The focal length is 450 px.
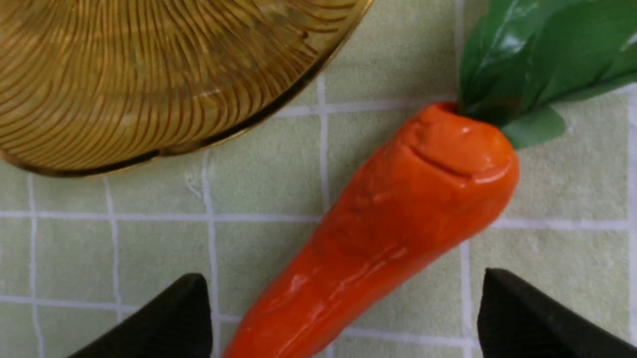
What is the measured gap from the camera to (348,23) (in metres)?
0.16

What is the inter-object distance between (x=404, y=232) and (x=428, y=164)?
20 mm

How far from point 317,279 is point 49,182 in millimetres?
143

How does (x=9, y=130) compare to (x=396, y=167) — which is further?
(x=9, y=130)

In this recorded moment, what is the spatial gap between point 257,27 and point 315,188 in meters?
0.06

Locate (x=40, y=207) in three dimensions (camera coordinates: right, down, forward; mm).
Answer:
(-132, 9, 208)

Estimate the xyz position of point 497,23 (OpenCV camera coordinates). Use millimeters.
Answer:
(45, -43, 120)

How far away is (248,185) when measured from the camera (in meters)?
0.18

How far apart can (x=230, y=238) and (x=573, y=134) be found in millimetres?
127

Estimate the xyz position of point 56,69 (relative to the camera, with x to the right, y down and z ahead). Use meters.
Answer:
(-0.113, -0.049, 0.190)

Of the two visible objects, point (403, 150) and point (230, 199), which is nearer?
point (403, 150)

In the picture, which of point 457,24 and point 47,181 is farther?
point 47,181

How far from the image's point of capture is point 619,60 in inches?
4.45

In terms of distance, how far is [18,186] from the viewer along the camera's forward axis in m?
0.21

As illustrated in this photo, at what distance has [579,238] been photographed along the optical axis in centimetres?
14.3

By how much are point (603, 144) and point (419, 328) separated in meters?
0.08

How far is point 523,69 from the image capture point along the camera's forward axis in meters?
0.12

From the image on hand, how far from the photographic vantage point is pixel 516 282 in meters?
0.10

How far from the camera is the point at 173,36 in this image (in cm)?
17.8

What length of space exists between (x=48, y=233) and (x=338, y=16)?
0.16m

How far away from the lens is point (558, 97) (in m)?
0.12
